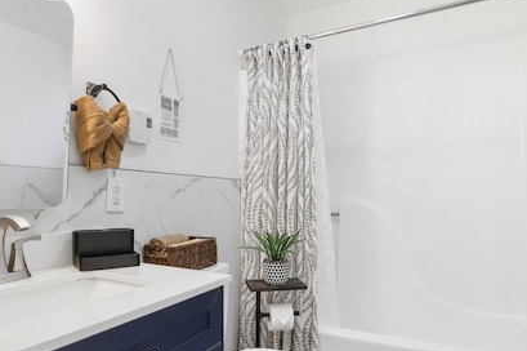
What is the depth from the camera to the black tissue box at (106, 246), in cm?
123.5
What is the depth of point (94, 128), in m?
1.257
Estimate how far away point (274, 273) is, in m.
1.859
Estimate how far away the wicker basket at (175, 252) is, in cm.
150.7
